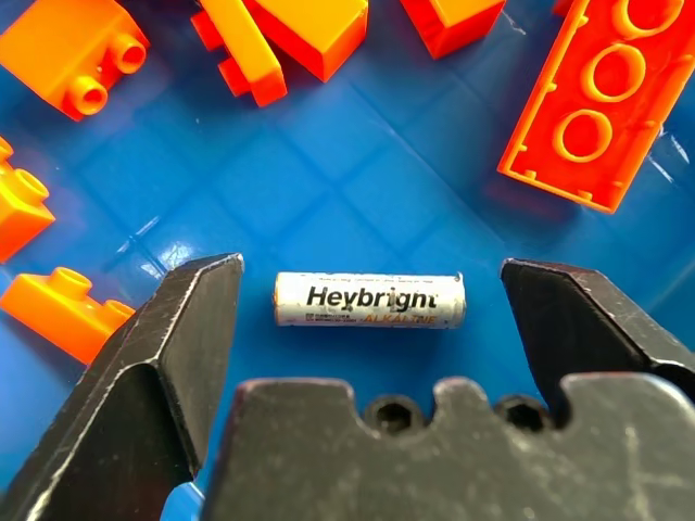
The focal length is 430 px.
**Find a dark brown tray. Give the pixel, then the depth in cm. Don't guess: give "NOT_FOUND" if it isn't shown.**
NOT_FOUND

**Point to the batteries, then give the depth in cm. Don't guess: give "NOT_FOUND" if it isn't shown.**
x=369, y=301, 10.3cm

